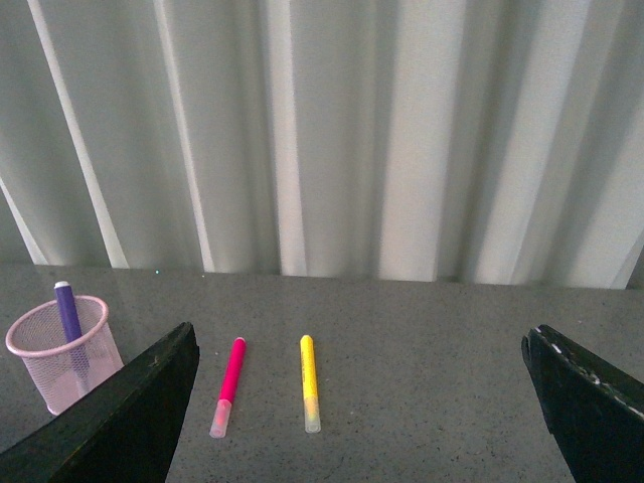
With the gripper as reference, the pink pen seen at <229, 382> sits to the left.
The cup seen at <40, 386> lies ahead of the gripper tips, along the gripper axis, by 20 cm.
The approach-axis offset between the TCP and the pink pen seen at <229, 382> is 24 cm.
Aligning the TCP with the purple pen seen at <69, 317> requires a shift to the left.
The side-to-side move that centers the gripper on the cup is 29 cm left.
